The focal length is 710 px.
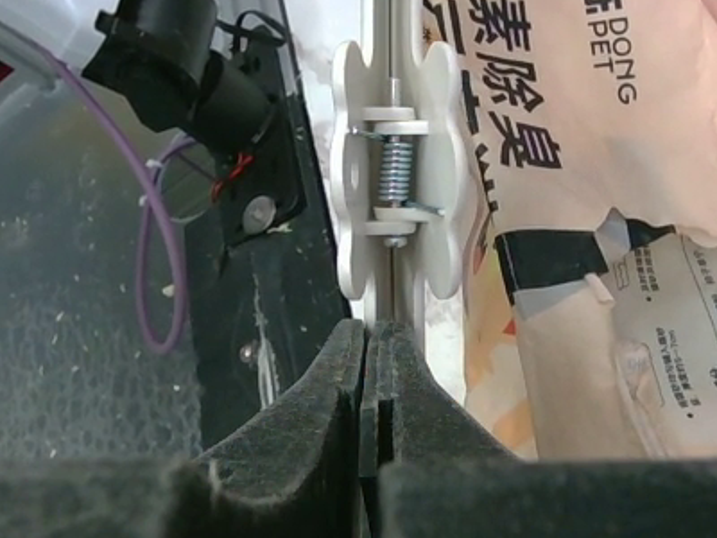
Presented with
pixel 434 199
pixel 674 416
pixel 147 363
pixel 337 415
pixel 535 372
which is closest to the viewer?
pixel 337 415

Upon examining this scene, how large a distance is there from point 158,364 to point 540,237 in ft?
1.266

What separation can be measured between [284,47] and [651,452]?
0.475 metres

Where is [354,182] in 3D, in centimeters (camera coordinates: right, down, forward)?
(-0.1, -1.6, 12.6)

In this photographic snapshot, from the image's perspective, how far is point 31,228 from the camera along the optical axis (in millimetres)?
705

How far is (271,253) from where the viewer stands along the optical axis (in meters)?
0.495

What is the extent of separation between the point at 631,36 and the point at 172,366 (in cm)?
38.6

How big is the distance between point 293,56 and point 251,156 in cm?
9.5

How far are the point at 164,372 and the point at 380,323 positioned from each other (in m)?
0.406

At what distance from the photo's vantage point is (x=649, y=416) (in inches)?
6.88

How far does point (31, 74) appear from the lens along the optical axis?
786 millimetres

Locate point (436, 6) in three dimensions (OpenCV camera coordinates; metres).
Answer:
(0.027, -0.090, 0.237)

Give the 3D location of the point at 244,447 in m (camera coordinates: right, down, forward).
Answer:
(-0.013, 0.021, 0.084)

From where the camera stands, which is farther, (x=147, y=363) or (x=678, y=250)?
(x=147, y=363)

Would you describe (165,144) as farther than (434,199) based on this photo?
Yes

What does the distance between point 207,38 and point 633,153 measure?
323mm

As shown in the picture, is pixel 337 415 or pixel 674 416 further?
pixel 674 416

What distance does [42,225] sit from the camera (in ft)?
2.279

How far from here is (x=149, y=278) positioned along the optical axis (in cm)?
56.2

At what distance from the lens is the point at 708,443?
217 mm

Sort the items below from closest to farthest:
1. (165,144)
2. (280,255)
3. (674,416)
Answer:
(674,416), (280,255), (165,144)

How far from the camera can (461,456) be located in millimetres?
79

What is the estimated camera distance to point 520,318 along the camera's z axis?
19.1 cm
